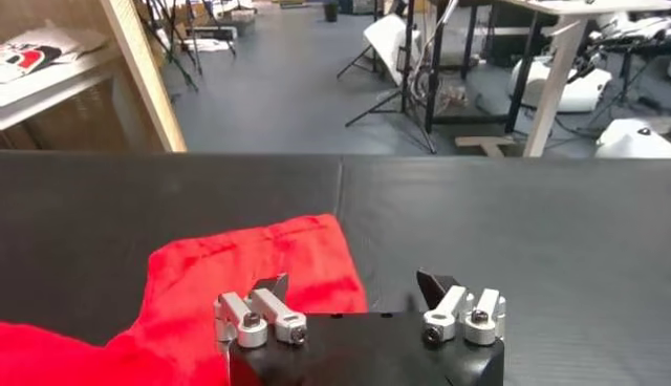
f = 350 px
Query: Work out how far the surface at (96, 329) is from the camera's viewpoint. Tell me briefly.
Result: Along the camera's viewing axis, the surface at (96, 329) is 22.0 cm out.
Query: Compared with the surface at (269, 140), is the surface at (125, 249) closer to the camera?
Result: yes
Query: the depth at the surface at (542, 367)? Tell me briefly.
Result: Seen from the camera, the surface at (542, 367) lies at a depth of 18.8 cm.
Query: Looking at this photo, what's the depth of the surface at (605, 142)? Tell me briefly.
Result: From the lens, the surface at (605, 142) is about 152.9 cm away.
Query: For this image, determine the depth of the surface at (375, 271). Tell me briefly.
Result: The surface at (375, 271) sits 24.7 cm from the camera.
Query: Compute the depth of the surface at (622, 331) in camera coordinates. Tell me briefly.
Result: The distance from the camera to the surface at (622, 331) is 20.2 cm.
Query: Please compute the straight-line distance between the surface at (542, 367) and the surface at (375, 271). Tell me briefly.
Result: The 3D distance between the surface at (542, 367) and the surface at (375, 271) comes to 11.2 cm.
